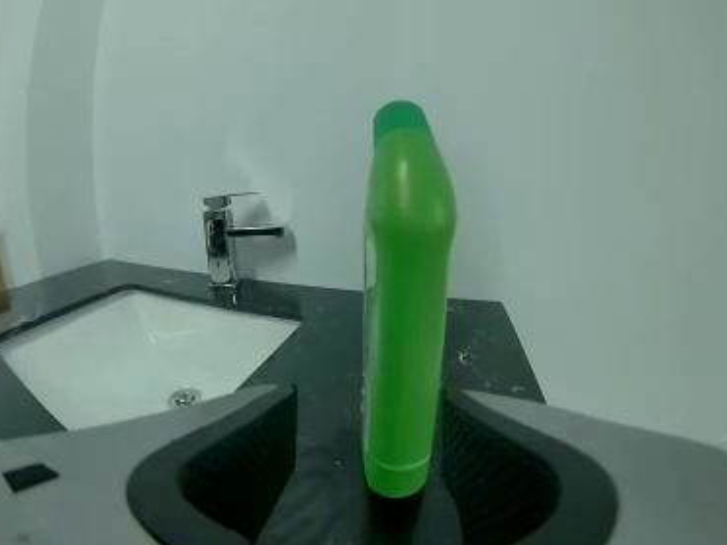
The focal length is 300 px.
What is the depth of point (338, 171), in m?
0.485
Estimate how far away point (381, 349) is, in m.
0.128
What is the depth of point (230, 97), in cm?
49.8
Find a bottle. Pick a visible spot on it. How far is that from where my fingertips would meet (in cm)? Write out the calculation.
Where the fingertips would meet: pixel (354, 387), depth ≈ 10.7 cm
Bottle: pixel (404, 298), depth ≈ 11.8 cm
Forward = object depth - fingertip depth = 11.8 - 10.7 = 1.1 cm
Right of the fingertips ≈ 2.0 cm
Down from the fingertips ≈ -3.2 cm
Straight-line distance = √(forward² + right² + down²) = √(1.1² + 2.0² + (-3.2)²) = 3.9 cm
